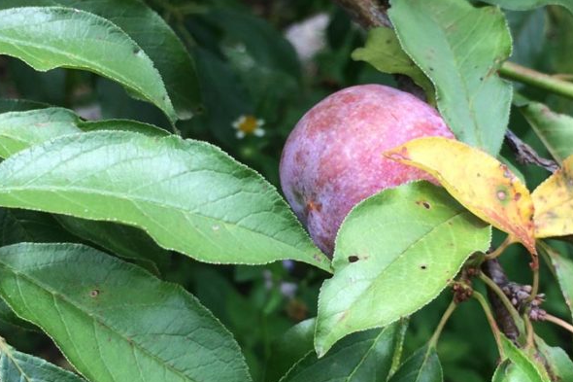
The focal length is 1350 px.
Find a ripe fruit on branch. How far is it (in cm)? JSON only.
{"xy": [352, 154], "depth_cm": 34.7}
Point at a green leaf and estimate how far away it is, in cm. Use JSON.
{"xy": [155, 194], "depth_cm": 30.0}
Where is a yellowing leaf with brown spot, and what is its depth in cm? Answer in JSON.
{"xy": [473, 182], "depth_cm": 33.3}
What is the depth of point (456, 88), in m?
0.373
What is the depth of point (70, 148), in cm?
30.6
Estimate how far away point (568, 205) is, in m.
0.352
